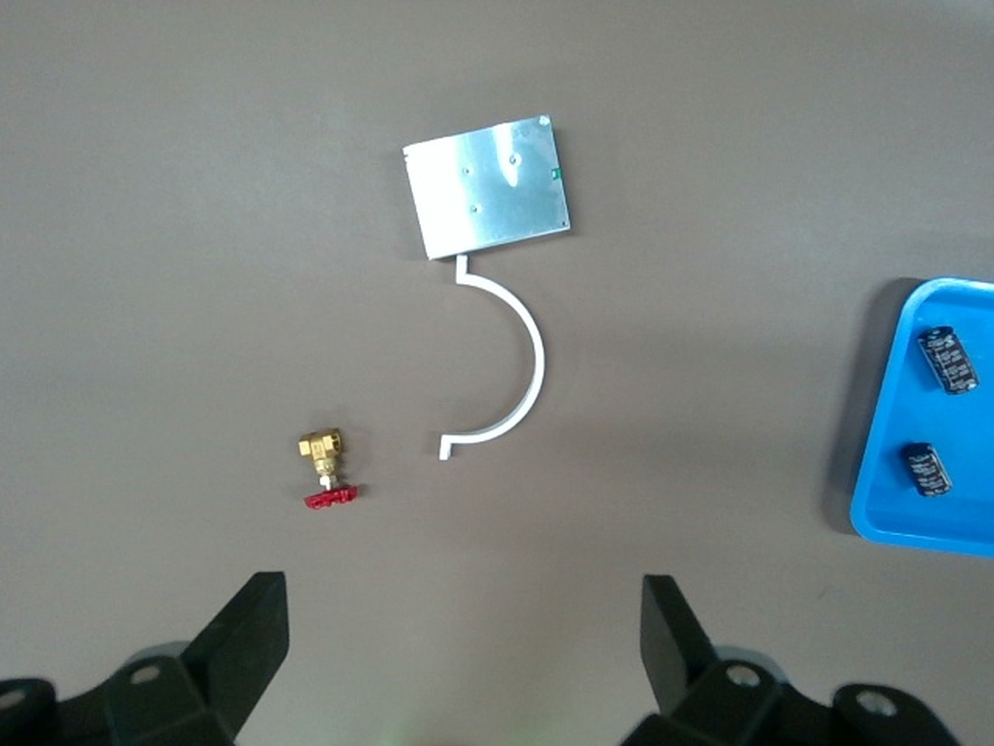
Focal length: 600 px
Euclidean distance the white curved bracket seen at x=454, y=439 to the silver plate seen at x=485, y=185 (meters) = 0.237
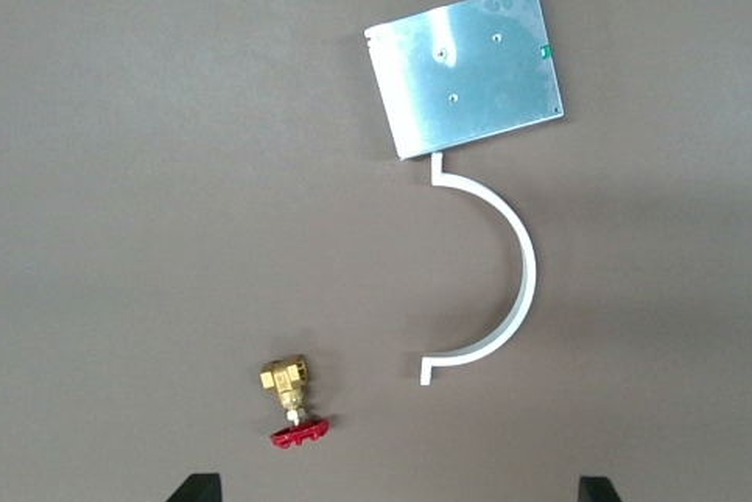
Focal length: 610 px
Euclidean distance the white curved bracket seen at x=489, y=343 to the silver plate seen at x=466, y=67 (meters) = 0.223
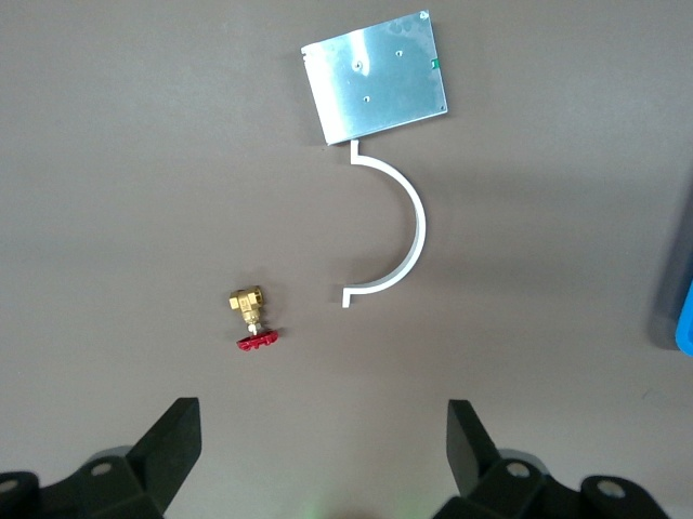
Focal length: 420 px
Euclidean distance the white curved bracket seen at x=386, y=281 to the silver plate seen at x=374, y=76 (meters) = 0.228
